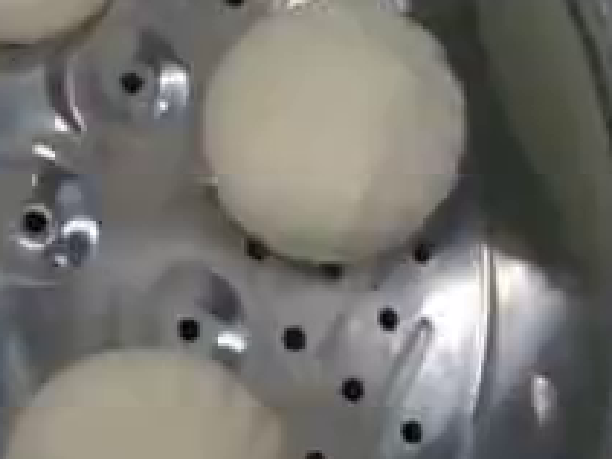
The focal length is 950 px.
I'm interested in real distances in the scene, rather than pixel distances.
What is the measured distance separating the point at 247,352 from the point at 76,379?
0.06m

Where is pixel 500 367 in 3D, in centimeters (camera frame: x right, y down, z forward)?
(5.3, 3.9, 27.1)

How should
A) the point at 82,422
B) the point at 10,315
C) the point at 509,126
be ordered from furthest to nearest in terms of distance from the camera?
the point at 509,126
the point at 10,315
the point at 82,422

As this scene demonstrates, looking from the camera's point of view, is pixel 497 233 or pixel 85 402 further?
pixel 497 233

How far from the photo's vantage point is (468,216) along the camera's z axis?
0.941ft

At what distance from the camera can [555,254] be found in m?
0.25

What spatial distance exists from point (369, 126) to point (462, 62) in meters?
0.05

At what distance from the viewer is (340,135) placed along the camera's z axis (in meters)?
0.25

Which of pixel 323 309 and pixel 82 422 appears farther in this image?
pixel 323 309

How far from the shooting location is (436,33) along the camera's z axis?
28.6 cm

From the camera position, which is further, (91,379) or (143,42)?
(143,42)

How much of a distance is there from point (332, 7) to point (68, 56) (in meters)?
0.07

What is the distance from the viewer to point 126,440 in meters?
0.21

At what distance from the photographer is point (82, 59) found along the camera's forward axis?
0.872ft

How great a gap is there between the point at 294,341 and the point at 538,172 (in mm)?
81

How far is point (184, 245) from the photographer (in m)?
0.27

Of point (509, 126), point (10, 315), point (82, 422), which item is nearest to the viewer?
point (82, 422)

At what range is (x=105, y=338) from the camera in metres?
0.25

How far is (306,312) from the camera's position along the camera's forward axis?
0.909 feet

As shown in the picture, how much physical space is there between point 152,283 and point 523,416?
105 millimetres

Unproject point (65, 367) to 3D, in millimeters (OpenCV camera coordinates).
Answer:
(-64, 36, 243)

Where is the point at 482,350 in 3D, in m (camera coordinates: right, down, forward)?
(0.049, 0.035, 0.280)
